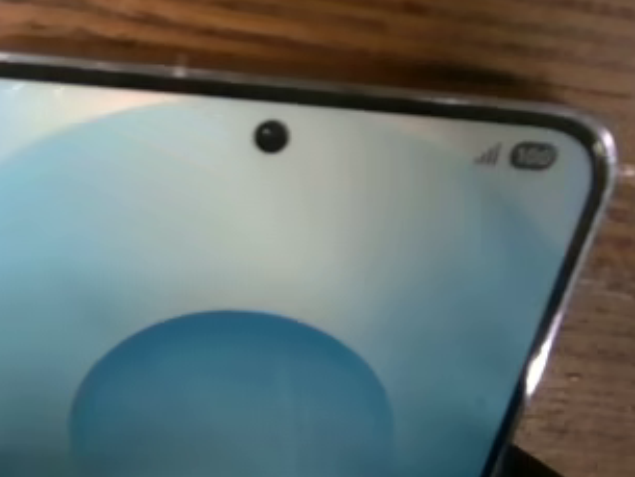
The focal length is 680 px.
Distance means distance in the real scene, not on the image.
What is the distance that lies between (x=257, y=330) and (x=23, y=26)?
4.0cm

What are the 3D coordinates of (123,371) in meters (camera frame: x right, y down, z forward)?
(-0.022, 0.015, 0.075)

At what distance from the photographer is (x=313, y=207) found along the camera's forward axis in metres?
0.069

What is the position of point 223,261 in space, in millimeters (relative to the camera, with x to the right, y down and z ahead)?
(-10, 2, 70)

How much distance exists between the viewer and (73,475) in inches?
3.22

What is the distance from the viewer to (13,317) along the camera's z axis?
0.231ft

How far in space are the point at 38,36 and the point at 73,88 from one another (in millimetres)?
10

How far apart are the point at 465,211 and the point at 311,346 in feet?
0.073

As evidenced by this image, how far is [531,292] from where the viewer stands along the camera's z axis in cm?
7.7

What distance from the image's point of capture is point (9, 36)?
6.6 cm

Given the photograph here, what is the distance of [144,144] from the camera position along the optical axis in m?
0.064

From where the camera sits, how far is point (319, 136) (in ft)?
0.215

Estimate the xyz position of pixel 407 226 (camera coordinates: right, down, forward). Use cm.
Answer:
(0.9, -0.1, 7.1)

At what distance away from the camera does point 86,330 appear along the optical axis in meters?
0.072

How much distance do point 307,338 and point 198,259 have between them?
16 millimetres

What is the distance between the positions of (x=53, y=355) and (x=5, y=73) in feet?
0.103

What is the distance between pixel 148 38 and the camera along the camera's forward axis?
68 mm

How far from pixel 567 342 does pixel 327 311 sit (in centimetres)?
3.8

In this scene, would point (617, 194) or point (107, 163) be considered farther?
point (617, 194)
